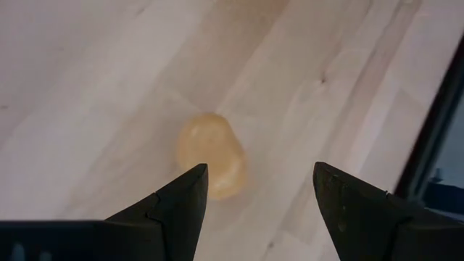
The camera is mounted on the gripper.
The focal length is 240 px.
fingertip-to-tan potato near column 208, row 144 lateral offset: 2.6 cm left
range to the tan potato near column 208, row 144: 14.0 cm
